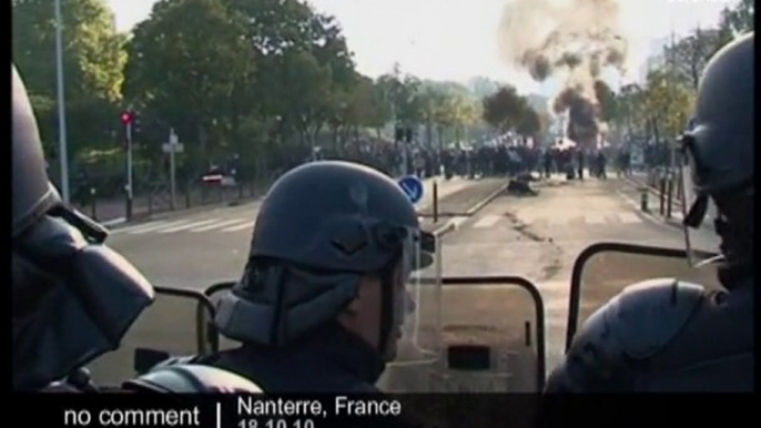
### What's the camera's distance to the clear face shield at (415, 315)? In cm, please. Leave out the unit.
368

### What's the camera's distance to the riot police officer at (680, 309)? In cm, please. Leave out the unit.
342

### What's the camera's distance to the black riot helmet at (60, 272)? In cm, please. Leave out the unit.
338

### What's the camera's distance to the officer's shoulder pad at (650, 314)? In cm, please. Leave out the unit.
343

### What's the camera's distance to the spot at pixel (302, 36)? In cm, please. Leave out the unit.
369

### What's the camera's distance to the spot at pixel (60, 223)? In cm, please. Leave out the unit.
337

